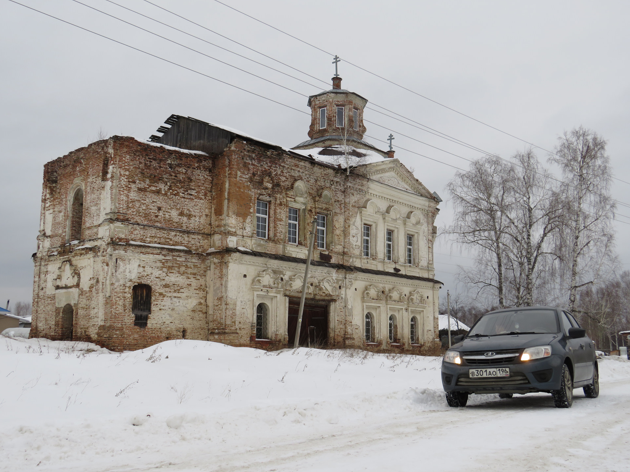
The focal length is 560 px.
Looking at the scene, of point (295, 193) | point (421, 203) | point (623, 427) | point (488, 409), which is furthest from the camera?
point (421, 203)

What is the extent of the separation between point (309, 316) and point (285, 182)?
5.76 metres

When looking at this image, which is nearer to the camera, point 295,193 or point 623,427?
point 623,427

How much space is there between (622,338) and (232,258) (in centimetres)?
6206

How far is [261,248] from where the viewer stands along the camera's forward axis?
22.2m

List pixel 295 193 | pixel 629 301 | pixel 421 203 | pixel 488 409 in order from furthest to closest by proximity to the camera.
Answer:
1. pixel 629 301
2. pixel 421 203
3. pixel 295 193
4. pixel 488 409

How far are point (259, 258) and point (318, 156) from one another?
312 inches

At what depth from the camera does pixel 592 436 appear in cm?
641

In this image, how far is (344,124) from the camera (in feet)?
103

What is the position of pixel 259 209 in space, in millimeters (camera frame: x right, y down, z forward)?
(-2235, -1088, 22687)

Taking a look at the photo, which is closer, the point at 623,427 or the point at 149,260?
the point at 623,427

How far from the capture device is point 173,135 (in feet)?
81.3

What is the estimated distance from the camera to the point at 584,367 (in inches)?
381

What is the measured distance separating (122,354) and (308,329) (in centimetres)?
978

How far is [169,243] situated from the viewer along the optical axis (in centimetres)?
2064

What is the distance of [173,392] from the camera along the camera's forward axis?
866 cm

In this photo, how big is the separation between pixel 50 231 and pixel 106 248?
5.31m

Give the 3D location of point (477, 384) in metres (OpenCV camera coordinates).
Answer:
(2.50, 2.28, 8.64)

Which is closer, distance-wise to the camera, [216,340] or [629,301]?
[216,340]

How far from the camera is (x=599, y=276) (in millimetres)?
27148

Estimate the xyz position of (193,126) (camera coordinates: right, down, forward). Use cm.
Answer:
(-508, -461, 2358)

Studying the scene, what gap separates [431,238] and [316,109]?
32.2ft

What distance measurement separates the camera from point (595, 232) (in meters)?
27.1
